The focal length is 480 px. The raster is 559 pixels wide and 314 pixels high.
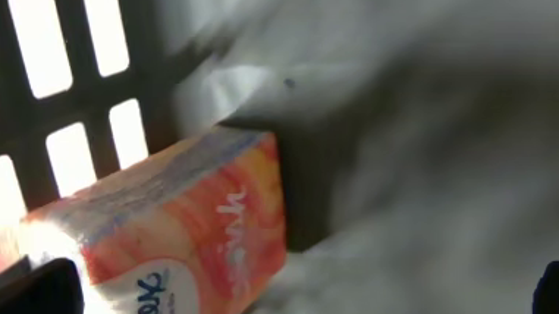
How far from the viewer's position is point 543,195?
14.4 cm

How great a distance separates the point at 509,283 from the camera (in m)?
0.157

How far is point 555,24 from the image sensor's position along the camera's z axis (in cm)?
12.5

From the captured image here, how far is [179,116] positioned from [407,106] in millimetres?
77

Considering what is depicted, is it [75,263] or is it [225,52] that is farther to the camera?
[225,52]

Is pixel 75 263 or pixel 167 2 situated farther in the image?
pixel 167 2

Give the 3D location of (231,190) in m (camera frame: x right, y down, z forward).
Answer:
(-0.014, 0.009, 0.140)

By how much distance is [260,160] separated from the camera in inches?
6.03

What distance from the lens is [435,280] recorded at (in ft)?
0.540

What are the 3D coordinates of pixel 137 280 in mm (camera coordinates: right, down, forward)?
(-32, 28, 112)

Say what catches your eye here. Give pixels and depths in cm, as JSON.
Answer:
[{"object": "Kleenex pack", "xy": [176, 251], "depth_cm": 12.1}]

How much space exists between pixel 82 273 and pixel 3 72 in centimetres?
5.0

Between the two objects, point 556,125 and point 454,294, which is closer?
point 556,125

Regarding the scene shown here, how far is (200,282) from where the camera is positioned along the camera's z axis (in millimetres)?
130

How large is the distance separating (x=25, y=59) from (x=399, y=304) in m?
0.141

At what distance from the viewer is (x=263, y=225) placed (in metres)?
0.157

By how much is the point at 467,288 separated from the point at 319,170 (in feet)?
0.211

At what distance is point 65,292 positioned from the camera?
99mm
